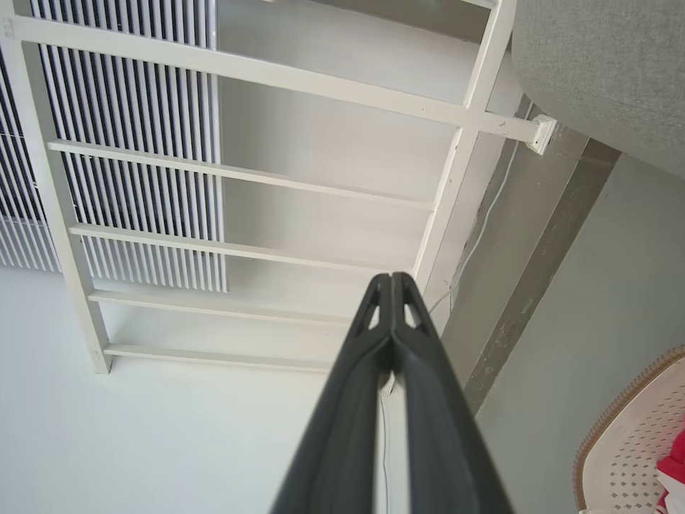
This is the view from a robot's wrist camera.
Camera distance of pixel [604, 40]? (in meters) In camera coordinates, pixel [604, 40] has a depth of 0.202 meters.
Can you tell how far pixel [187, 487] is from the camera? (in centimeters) The estimated depth of pixel [187, 487] from the camera is 99.1 centimeters.
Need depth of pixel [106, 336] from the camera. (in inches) Pixel [106, 336] sits 41.2 inches from the camera.
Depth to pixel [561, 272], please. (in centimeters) From the lens, pixel [561, 272] is about 66.7 centimeters away.
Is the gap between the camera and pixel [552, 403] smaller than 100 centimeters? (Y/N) Y.
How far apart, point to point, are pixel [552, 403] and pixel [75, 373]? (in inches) In the real scene, pixel [552, 403] and pixel [75, 373] are separated by 49.3 inches, point to point.
